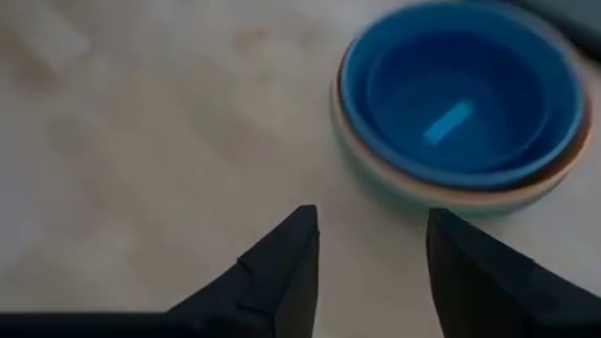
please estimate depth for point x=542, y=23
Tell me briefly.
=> Somewhere near 41.5 centimeters.
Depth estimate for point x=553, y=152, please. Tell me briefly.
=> It's roughly 26.1 centimeters from the lens.
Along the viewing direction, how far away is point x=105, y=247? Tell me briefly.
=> Estimated at 33.6 centimeters.
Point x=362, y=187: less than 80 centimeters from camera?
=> yep
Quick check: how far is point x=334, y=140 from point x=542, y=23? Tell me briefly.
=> They're about 24.9 centimeters apart.
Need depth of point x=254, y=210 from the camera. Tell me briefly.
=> Maybe 34.2 centimeters.
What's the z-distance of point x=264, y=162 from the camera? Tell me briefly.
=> Depth: 36.4 centimeters.
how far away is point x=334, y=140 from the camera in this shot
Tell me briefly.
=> Somewhere near 36.8 centimeters.
